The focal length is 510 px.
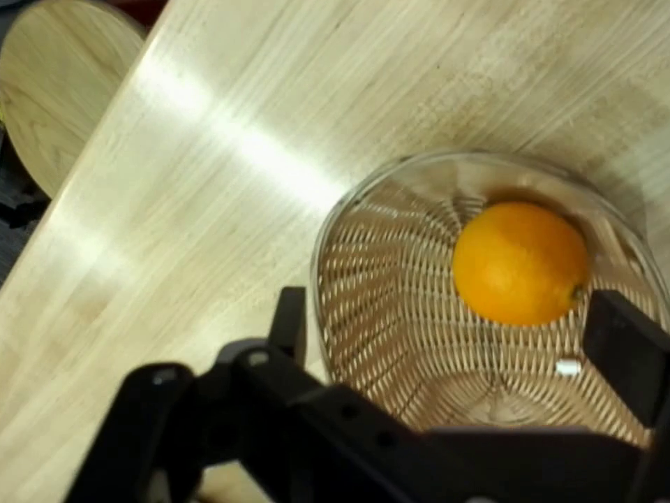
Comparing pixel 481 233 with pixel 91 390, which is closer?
pixel 481 233

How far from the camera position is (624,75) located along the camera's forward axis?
0.214m

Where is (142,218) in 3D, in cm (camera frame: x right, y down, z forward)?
(-12.8, -2.2, 34.6)

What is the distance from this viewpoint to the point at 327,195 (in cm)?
29.0

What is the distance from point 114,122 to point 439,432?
294mm

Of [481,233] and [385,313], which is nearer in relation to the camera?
[481,233]

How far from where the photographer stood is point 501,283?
0.206 metres

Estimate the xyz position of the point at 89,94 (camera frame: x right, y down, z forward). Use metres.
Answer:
(-0.344, -0.221, 0.733)

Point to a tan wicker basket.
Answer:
(380, 279)

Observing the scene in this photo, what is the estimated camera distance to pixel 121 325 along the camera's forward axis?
0.405 metres

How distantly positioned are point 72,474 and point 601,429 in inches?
20.38

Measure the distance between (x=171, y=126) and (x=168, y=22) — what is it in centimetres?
5.7

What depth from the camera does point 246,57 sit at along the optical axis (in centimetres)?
27.1

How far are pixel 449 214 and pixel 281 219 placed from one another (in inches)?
4.04

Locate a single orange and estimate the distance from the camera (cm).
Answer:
[519, 263], 20.2 cm

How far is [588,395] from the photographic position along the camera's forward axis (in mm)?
272

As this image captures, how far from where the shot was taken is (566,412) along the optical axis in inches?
11.16

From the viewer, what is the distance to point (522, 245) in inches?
8.01

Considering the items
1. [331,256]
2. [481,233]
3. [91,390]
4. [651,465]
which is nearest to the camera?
[651,465]

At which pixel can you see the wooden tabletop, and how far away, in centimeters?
[219, 209], 32.1 centimeters
